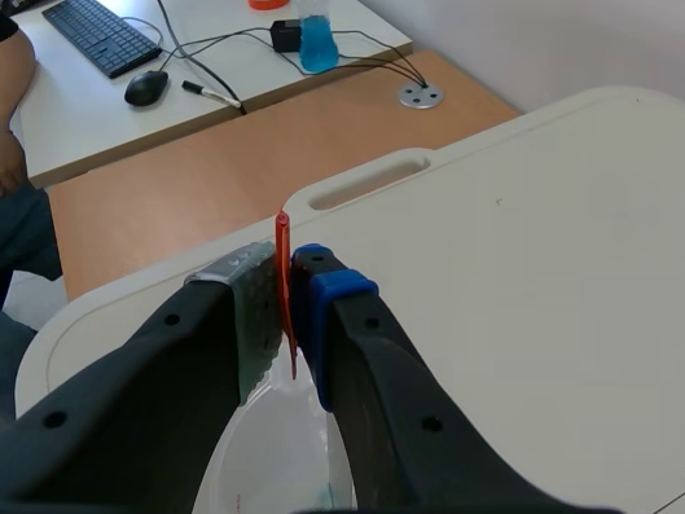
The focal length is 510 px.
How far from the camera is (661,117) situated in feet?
1.381

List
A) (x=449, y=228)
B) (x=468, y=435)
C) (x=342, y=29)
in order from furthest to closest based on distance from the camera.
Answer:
(x=342, y=29)
(x=449, y=228)
(x=468, y=435)

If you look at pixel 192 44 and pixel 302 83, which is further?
pixel 192 44

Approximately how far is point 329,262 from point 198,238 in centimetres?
58.9

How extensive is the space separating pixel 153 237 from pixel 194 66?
0.414 meters

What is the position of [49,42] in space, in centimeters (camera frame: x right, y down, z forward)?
(-62.1, -45.6, 105.0)

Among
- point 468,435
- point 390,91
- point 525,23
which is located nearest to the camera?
point 468,435

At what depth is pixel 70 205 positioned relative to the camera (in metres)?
0.734

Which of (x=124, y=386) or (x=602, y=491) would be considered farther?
(x=602, y=491)

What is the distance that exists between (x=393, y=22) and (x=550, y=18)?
410 mm

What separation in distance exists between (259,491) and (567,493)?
15.4 cm

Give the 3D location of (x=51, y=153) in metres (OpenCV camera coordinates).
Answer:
(-0.470, -0.167, 0.803)

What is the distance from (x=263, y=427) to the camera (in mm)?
200

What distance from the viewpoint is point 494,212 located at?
14.45 inches

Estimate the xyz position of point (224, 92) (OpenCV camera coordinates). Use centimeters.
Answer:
(-20.4, -28.5, 87.0)

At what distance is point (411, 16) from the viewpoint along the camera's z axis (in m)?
0.946

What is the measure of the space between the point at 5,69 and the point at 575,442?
3.478ft

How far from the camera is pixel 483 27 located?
2.608ft

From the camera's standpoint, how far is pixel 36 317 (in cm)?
133.6

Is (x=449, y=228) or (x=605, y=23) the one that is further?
(x=605, y=23)

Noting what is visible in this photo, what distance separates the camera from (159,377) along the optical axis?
7.7 cm

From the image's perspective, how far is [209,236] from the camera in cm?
67.6

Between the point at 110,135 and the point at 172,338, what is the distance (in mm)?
842
